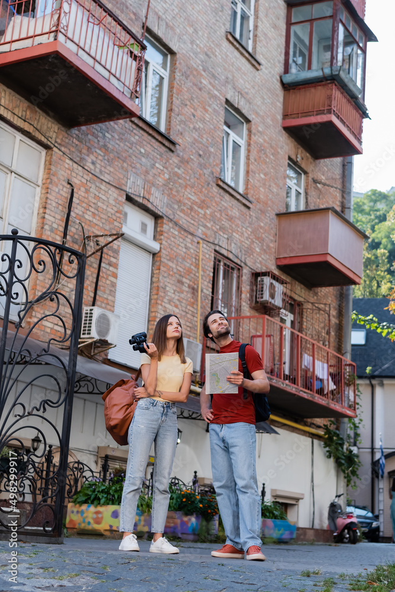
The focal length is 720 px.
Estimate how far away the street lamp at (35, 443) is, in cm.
963.3
